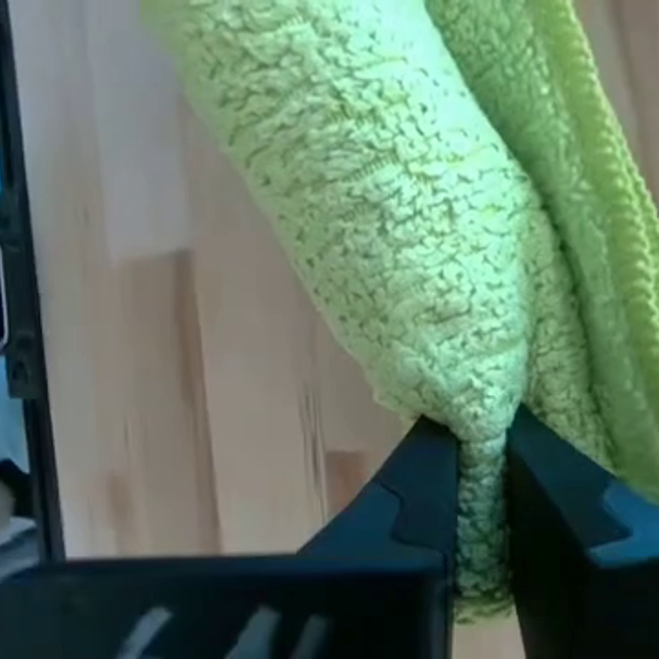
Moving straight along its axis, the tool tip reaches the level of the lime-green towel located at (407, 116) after 5 mm.
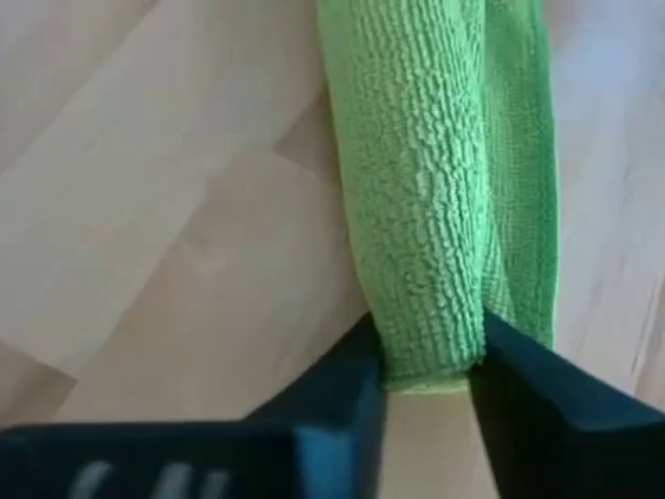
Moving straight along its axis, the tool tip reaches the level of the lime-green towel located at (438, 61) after 17 mm.
